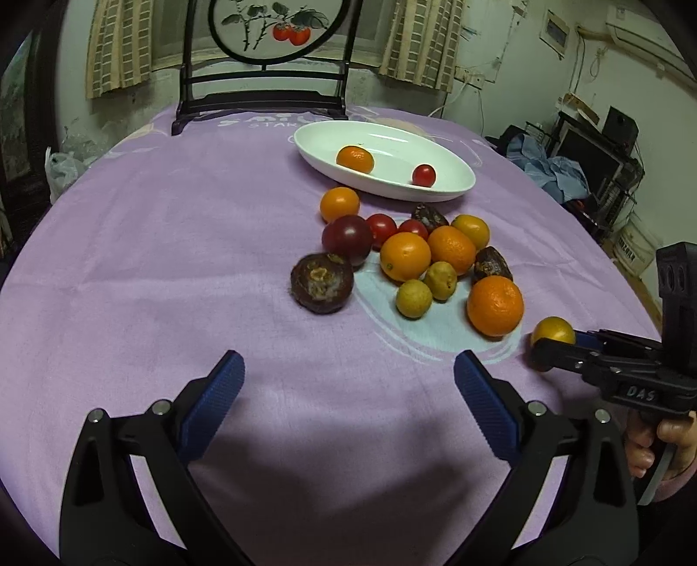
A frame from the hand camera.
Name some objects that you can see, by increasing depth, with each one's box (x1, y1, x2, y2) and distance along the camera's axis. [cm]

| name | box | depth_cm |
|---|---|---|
| orange fruit | [466, 275, 524, 337] | 16.4 |
| dark brown wrinkled fruit | [291, 253, 354, 314] | 16.7 |
| orange fruit | [380, 232, 431, 282] | 18.9 |
| dark brown wrinkled fruit | [472, 246, 514, 284] | 20.1 |
| orange fruit | [428, 226, 477, 276] | 20.3 |
| red cherry tomato | [366, 214, 398, 250] | 21.9 |
| red cherry tomato | [398, 219, 429, 240] | 22.4 |
| orange fruit | [320, 187, 360, 223] | 22.7 |
| orange fruit | [451, 215, 490, 251] | 23.4 |
| dark brown wrinkled fruit | [411, 203, 449, 234] | 24.4 |
| orange fruit | [336, 145, 374, 174] | 27.7 |
| red cherry tomato | [412, 164, 436, 187] | 29.9 |
| white oval plate | [294, 120, 476, 202] | 40.5 |

